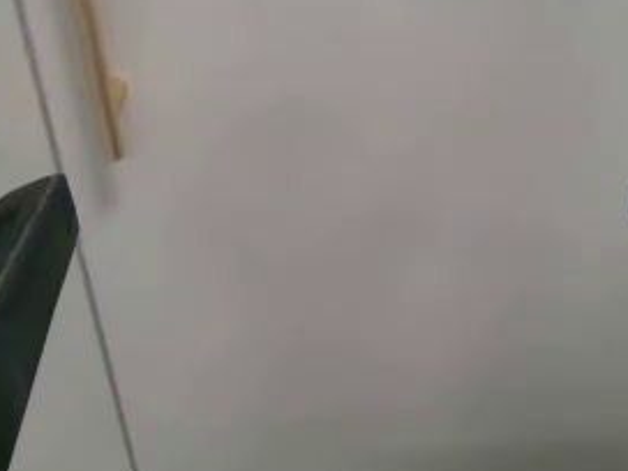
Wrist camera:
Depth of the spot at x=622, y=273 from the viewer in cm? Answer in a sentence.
The depth of the spot at x=622, y=273 is 43.7 cm.
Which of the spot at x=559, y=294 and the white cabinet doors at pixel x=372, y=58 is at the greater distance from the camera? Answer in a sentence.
Between the white cabinet doors at pixel x=372, y=58 and the spot at x=559, y=294, the one that lies farther from the camera is the spot at x=559, y=294.
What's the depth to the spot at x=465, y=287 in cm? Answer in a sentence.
Along the camera's viewing axis, the spot at x=465, y=287 is 44.3 cm out.
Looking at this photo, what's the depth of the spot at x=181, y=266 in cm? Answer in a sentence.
Measured from the camera, the spot at x=181, y=266 is 43.4 cm away.
